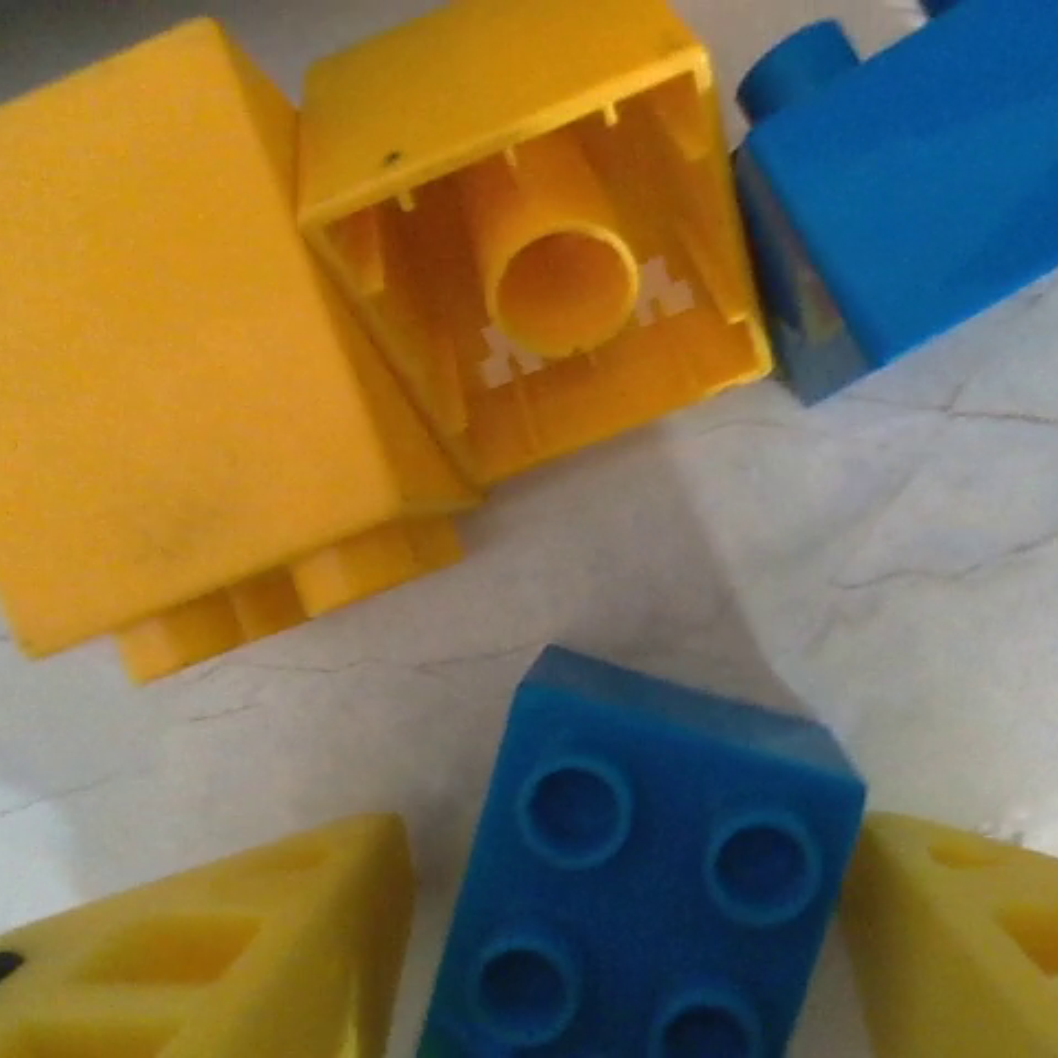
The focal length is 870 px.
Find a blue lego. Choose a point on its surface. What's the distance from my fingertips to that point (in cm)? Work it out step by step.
Where the fingertips would meet: at (625, 859), depth ~ 9.3 cm
Blue lego: at (666, 836), depth ~ 7.3 cm
Ahead = object depth - fingertip depth = 7.3 - 9.3 = -2.0 cm
Right of the fingertips ~ 0.3 cm
Down from the fingertips ~ -1.0 cm
Distance = sqrt(ahead**2 + right**2 + down**2) = sqrt((-2.0)**2 + 0.3**2 + (-1.0)**2) = 2.3 cm
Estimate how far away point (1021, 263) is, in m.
0.059
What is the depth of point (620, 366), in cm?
8.0
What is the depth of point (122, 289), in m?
0.061
